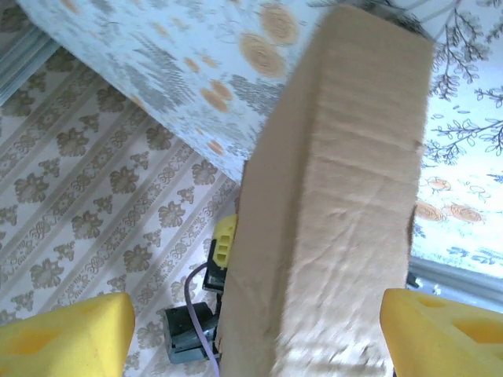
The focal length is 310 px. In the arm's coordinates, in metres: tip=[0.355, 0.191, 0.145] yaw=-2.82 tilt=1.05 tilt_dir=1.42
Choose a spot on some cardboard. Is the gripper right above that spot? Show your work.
Cardboard: at (328, 192)
Spot straight below the gripper: (465, 14)
Gap right in the picture ~ -0.002 m
Gap up in the picture ~ -0.012 m
Picture right, in the arm's axes = (cos(yaw), sin(yaw)) = (cos(-2.82), sin(-2.82)) = (-0.949, -0.316)
Picture up, in the arm's axes = (-sin(yaw), cos(yaw)) = (0.316, -0.949)
Move = gap right * picture right + gap up * picture up = -0.002 * (-0.949, -0.316) + (-0.012) * (0.316, -0.949) = (-0.002, 0.012) m
Goal = tip + move = (0.355, 0.191) + (-0.002, 0.012) = (0.353, 0.203) m
Distance to move = sqrt((-0.002)**2 + 0.012**2) = 0.012 m
Lined up (within 0.02 m)? 0.012 < 0.02, so yes
